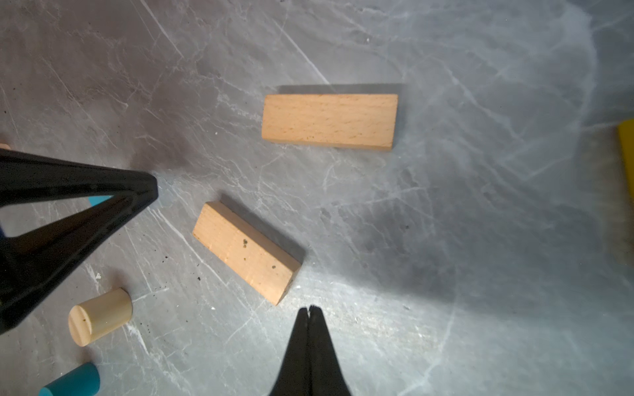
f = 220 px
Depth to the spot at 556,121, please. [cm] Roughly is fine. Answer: About 10 cm.
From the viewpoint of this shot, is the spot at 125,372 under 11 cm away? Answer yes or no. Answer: No.
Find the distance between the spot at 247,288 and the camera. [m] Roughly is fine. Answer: About 0.16 m.
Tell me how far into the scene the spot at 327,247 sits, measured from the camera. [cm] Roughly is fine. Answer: About 14 cm.
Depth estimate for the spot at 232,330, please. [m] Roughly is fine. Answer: About 0.16 m.
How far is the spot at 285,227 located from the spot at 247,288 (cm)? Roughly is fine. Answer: About 5 cm.
